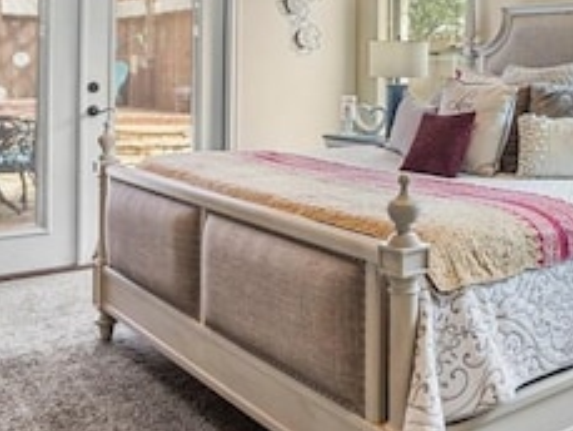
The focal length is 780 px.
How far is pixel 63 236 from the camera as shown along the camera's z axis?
4830 mm

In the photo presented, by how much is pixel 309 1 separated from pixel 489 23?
139 centimetres

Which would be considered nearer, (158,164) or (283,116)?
(158,164)

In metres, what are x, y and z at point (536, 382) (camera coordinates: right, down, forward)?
(0.68, 0.44, 2.10)

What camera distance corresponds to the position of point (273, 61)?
5250 millimetres

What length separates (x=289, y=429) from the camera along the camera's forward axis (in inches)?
90.8

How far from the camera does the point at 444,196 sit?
7.83 ft

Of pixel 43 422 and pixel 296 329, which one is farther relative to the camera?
pixel 43 422

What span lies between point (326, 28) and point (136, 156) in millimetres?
1574

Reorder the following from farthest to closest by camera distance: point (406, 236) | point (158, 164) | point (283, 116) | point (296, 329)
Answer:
point (283, 116) → point (158, 164) → point (296, 329) → point (406, 236)

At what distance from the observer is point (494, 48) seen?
170 inches

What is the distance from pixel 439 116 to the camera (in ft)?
10.2

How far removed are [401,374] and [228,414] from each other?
43.2 inches

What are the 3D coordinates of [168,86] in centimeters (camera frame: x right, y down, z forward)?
(-72, -83, 501)

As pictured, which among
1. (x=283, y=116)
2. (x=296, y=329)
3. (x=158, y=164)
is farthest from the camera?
(x=283, y=116)

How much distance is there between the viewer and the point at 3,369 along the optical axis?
3.32 m

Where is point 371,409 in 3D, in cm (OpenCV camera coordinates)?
(22, 45, 196)

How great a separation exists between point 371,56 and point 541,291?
9.23 feet

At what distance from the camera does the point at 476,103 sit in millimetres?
3161

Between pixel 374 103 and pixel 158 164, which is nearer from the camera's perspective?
pixel 158 164

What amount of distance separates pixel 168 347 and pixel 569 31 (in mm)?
2500

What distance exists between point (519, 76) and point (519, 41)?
0.62m

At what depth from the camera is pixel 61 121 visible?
184 inches
